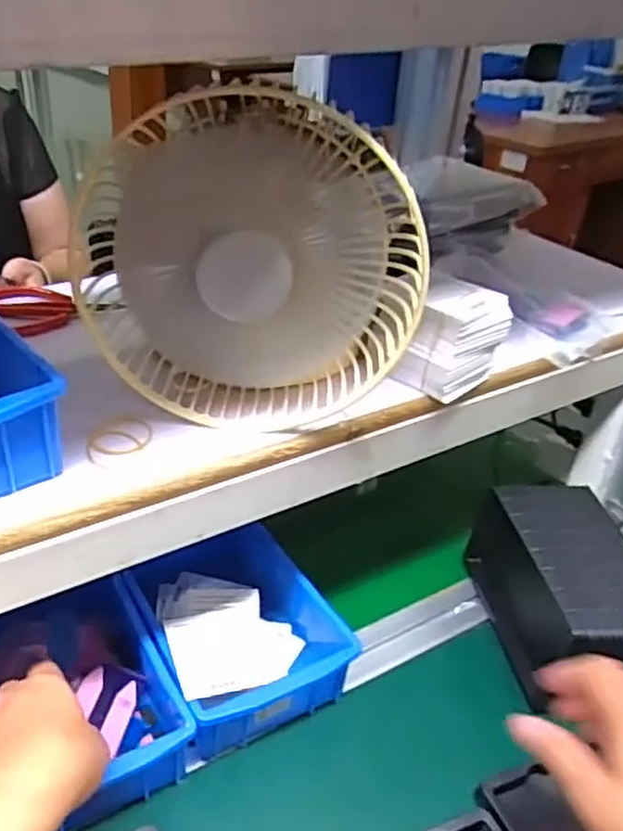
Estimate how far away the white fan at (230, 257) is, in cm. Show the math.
Endpoints: (74, 257), (430, 257)
True size ≈ 21.0 cm
Size in pixels = 430 - 74 = 356 px
Focal length ≈ 680 px
Depth = focal length * true size / size in pixels = 680 * 21.0 / 356 = 40.1 cm
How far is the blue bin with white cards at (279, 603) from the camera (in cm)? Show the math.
Endpoints: (209, 538), (284, 726)
True size ≈ 16.3 cm
Size in pixels = sqrt((284 - 209)^2 + (726 - 538)^2) = 202 px
Depth = focal length * true size / size in pixels = 680 * 16.3 / 202 = 54.9 cm
